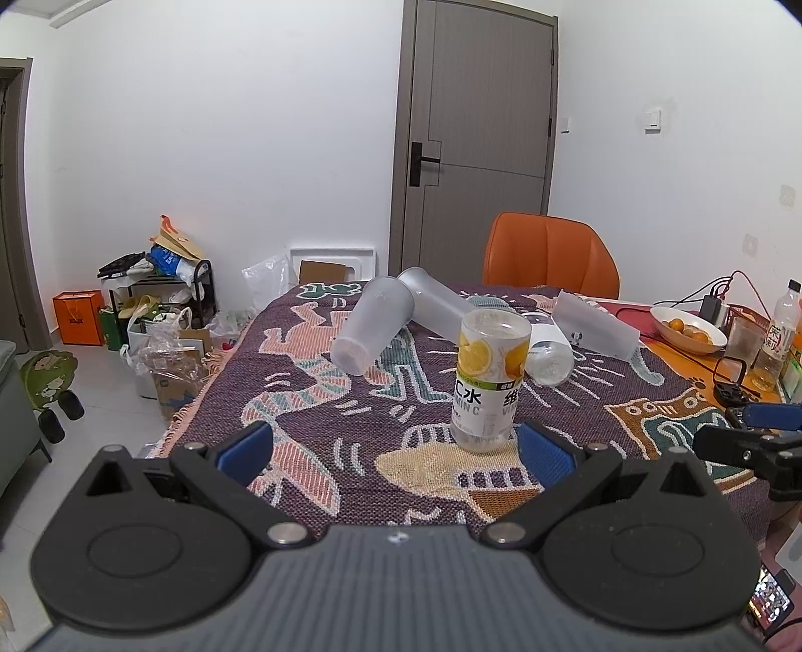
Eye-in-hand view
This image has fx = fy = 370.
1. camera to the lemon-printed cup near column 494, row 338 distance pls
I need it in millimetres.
Its depth is about 277 millimetres.
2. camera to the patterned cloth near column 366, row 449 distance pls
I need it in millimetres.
Its depth is about 326 millimetres.
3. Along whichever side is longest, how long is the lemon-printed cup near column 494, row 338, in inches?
5.1 inches end to end.
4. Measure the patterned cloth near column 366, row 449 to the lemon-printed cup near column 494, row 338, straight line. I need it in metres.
I'd say 0.152 metres.
